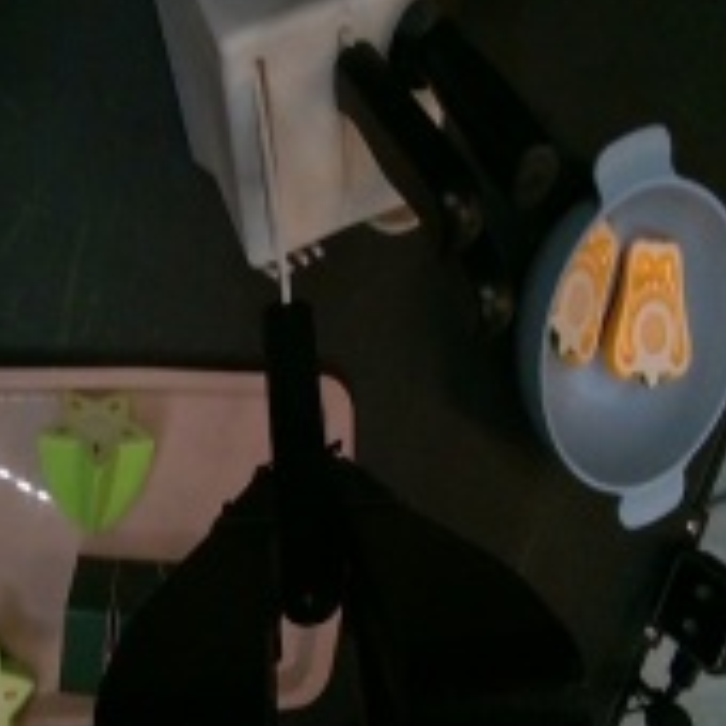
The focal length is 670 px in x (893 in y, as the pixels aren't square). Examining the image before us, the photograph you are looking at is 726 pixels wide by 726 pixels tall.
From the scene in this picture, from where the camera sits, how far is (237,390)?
0.33 meters

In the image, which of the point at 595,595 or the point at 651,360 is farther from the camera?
the point at 595,595

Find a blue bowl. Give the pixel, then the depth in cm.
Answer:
[642, 309], 36.5 cm

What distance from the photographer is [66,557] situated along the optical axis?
323 millimetres

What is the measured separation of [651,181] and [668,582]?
0.22 metres

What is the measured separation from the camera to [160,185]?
300 mm

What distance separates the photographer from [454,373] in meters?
0.37

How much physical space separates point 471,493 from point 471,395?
0.150 feet

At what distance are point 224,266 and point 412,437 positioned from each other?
12.6 cm

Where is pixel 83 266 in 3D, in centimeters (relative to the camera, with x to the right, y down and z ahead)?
(-12.9, -3.3, 29.7)

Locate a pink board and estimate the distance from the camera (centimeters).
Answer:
(2,412), 29.7 centimeters

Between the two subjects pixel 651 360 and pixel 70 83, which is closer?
pixel 70 83

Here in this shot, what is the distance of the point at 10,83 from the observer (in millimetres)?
271

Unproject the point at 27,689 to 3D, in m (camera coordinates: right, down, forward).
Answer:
(-0.163, 0.119, 0.306)

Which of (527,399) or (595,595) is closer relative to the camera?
(527,399)

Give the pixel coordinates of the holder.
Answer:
(279, 27)

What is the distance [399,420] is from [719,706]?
19.12 inches

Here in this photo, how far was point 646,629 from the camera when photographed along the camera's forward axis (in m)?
0.46

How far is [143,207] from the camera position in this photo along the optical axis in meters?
0.30

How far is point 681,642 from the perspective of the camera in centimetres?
43.5
